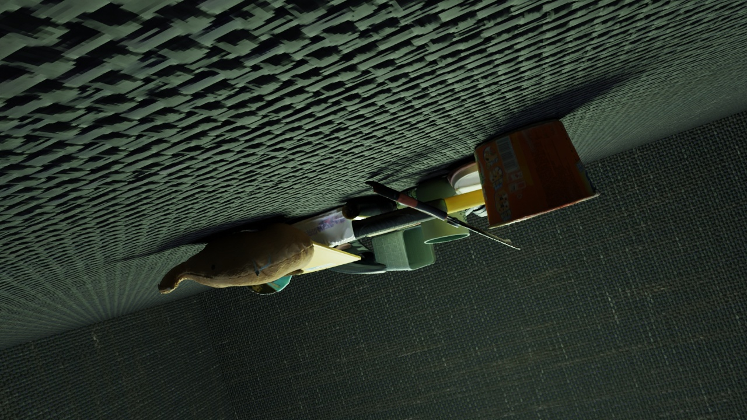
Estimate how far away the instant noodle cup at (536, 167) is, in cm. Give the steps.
Edge pixels: (481, 188), (579, 157)
True size across the line of sight ≈ 13.8 cm
Size in pixels = sqrt((579 - 481)^2 + (188 - 157)^2) = 103 px
Focal length ≈ 540 px
Depth = focal length * true size / size in pixels = 540 * 13.8 / 103 = 72.3 cm
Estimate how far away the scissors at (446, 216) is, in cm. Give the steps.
Edge pixels: (365, 183), (520, 249)
True size across the line of sight ≈ 22.8 cm
Size in pixels = sqrt((520 - 365)^2 + (249 - 183)^2) = 168 px
Depth = focal length * true size / size in pixels = 540 * 22.8 / 168 = 73.3 cm
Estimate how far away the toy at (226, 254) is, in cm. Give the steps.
Edge pixels: (159, 282), (313, 246)
True size across the line of sight ≈ 23.2 cm
Size in pixels = sqrt((313 - 159)^2 + (282 - 246)^2) = 158 px
Depth = focal length * true size / size in pixels = 540 * 23.2 / 158 = 79.3 cm
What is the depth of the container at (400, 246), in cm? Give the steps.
Edge pixels: (375, 258), (433, 245)
True size across the line of sight ≈ 13.3 cm
Size in pixels = sqrt((433 - 375)^2 + (258 - 245)^2) = 59 px
Depth = focal length * true size / size in pixels = 540 * 13.3 / 59 = 121.7 cm
